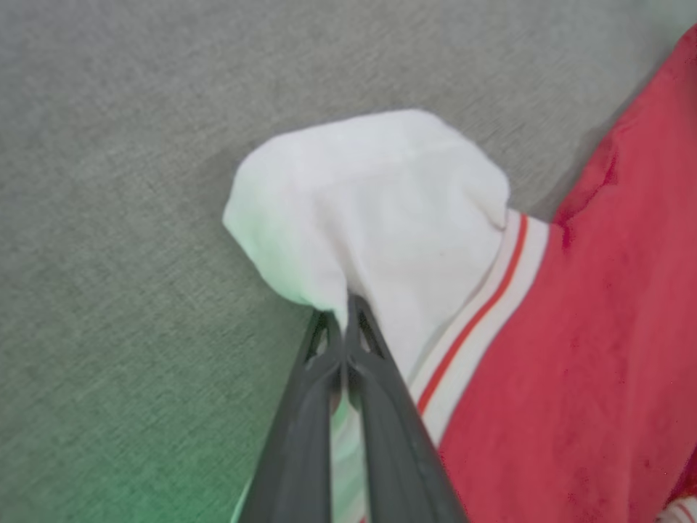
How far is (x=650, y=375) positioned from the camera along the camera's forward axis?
18.9 cm

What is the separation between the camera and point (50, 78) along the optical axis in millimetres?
121

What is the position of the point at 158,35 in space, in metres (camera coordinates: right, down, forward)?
(-0.075, -0.090, 0.135)

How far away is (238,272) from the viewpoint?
128 millimetres

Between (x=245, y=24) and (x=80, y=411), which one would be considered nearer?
(x=80, y=411)

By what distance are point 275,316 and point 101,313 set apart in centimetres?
5.6

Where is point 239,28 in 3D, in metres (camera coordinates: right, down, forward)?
(-0.046, -0.098, 0.145)

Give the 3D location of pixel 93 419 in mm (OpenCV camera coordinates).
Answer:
(-78, 49, 108)

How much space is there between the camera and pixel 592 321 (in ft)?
0.581

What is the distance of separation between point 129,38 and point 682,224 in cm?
28.9

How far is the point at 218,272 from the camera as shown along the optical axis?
126 millimetres

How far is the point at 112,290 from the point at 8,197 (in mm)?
46

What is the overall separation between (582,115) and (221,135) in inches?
7.68

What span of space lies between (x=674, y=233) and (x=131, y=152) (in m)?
0.274

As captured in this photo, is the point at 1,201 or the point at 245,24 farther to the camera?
the point at 245,24

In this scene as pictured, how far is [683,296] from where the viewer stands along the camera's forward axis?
0.203m

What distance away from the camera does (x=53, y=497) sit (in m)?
0.102

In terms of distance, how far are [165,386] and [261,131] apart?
0.100m

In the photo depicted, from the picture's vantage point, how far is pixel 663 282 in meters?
0.199

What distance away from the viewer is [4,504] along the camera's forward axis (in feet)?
0.320
